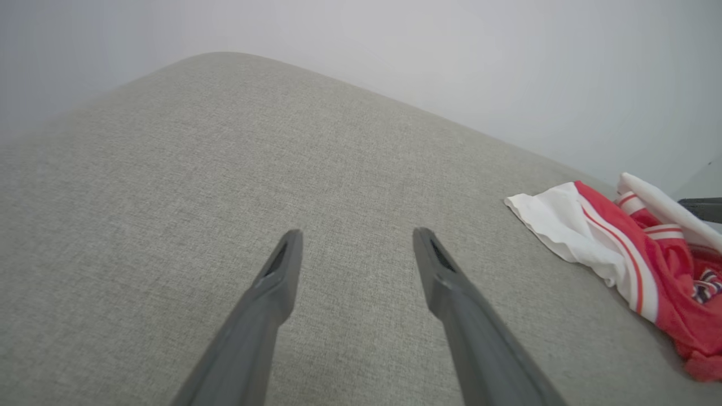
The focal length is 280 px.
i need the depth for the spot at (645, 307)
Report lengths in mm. 215mm
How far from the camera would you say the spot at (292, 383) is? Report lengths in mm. 145mm
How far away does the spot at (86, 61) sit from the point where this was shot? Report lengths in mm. 607mm
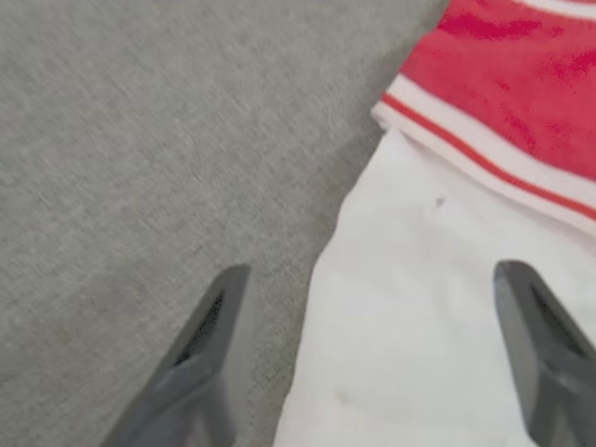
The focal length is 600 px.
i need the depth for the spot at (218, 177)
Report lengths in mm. 192mm
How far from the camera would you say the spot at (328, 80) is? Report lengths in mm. 211mm
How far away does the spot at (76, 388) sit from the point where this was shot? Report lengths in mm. 166mm
